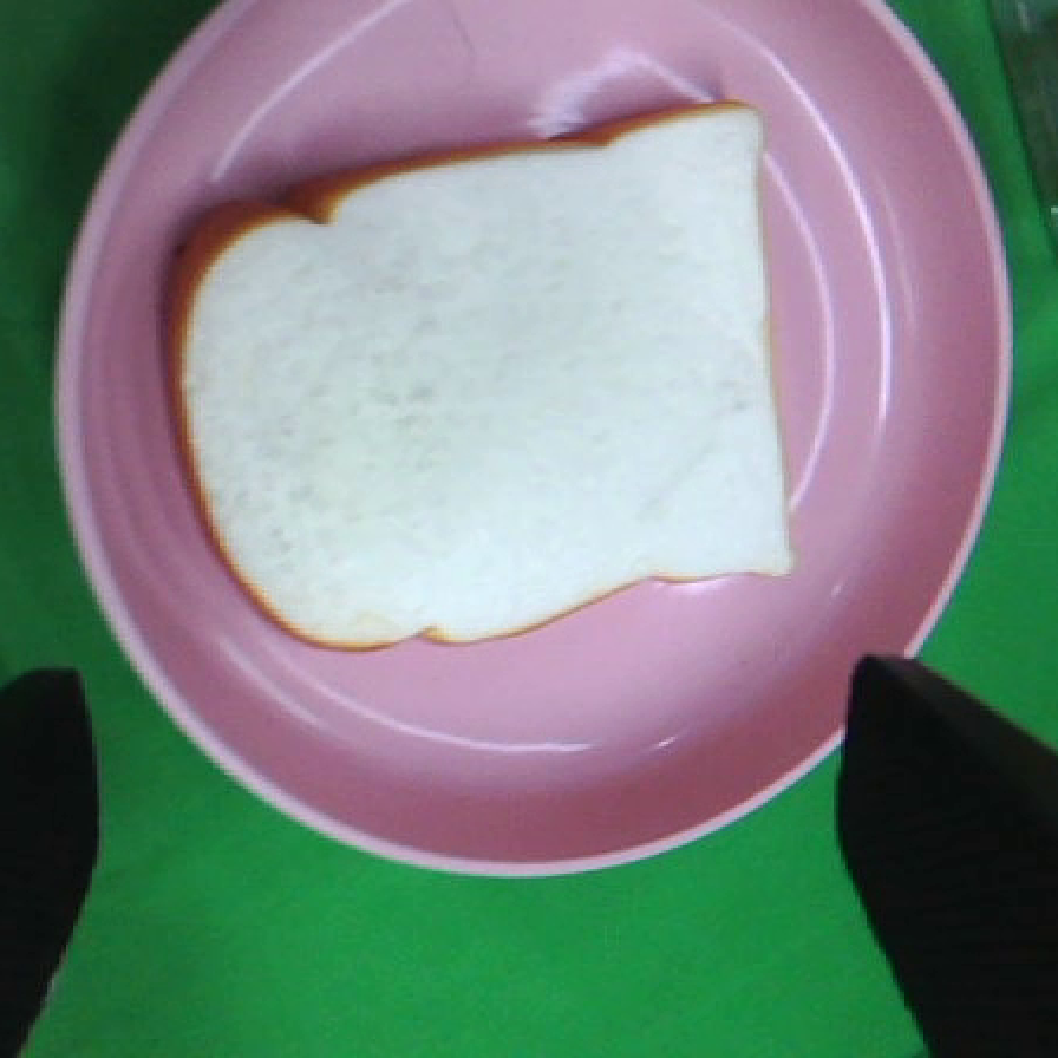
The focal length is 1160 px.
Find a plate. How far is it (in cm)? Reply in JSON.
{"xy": [593, 740], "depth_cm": 27.9}
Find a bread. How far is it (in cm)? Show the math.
Pixel: (473, 374)
Opposite edges: (186, 448), (769, 338)
Size in the image = sqrt((769 - 186)^2 + (448 - 338)^2) = 593 px
Actual size ≈ 12.6 cm
Depth = focal length * actual size / size in the image = 1160 * 12.6 / 593 = 24.6 cm
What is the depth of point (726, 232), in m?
0.247
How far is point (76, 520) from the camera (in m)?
0.210
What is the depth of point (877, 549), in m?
0.288
